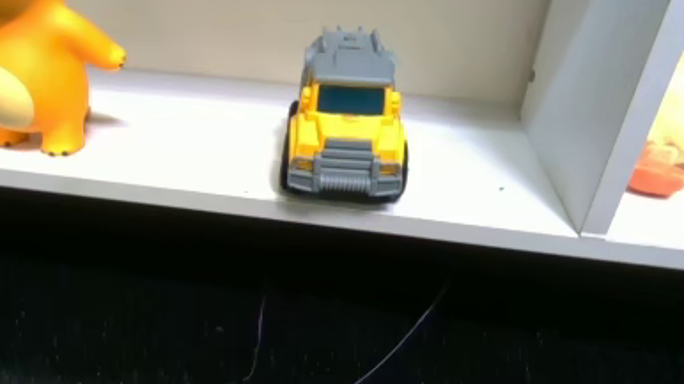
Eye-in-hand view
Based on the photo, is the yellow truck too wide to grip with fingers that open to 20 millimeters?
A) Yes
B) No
A
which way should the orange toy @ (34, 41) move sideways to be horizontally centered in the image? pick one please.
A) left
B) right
B
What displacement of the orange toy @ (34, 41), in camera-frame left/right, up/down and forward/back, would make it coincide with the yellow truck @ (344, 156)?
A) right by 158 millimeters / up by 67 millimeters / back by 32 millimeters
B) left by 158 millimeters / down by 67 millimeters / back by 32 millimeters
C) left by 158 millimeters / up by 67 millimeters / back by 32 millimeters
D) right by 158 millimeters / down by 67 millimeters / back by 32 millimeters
D
